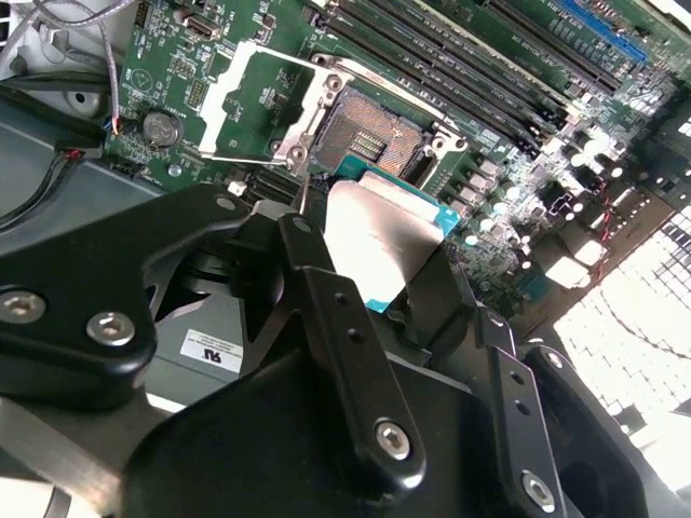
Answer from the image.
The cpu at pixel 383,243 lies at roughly 15 centimeters from the camera.
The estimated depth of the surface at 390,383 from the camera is 7 centimeters.
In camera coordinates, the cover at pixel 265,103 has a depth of 25 centimeters.
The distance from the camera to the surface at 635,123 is 25 centimeters.
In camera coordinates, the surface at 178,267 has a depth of 10 centimeters.
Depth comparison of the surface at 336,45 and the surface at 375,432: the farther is the surface at 336,45.
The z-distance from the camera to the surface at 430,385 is 9 centimeters.
